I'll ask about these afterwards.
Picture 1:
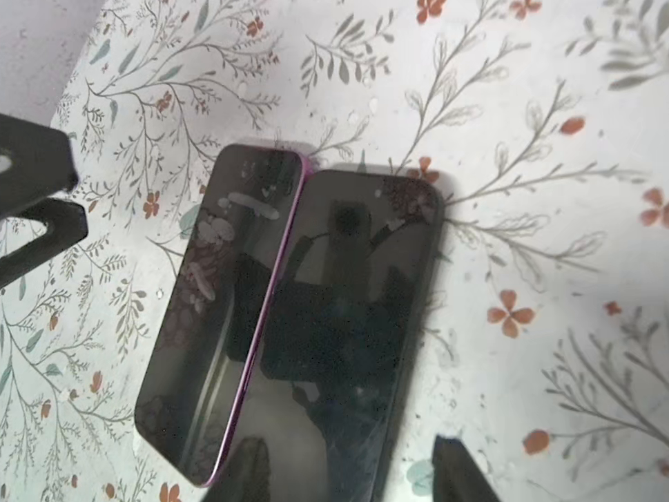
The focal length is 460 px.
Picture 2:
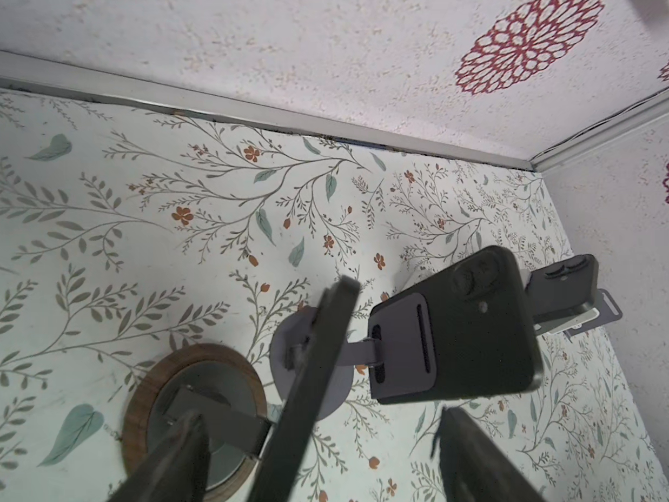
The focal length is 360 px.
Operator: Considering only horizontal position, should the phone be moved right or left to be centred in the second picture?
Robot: left
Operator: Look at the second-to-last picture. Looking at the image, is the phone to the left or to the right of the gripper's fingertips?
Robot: left
